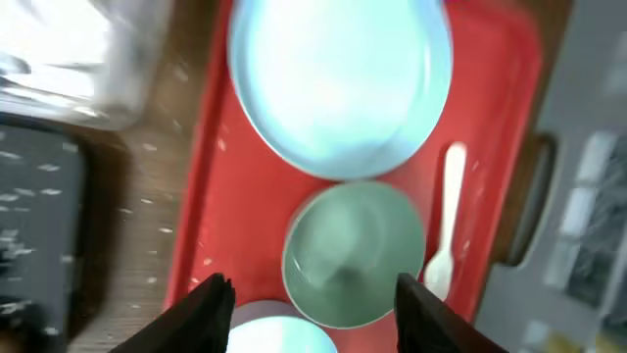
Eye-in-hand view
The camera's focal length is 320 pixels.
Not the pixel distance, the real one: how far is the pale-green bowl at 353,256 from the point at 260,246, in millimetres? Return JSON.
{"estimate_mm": 85}
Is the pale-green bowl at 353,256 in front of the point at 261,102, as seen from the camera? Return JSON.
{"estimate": false}
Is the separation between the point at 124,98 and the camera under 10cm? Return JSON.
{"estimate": false}
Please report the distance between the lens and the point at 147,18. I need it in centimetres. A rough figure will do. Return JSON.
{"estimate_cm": 22}
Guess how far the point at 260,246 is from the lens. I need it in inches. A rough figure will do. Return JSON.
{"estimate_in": 11}
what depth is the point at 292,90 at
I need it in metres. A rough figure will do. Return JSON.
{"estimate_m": 0.25}
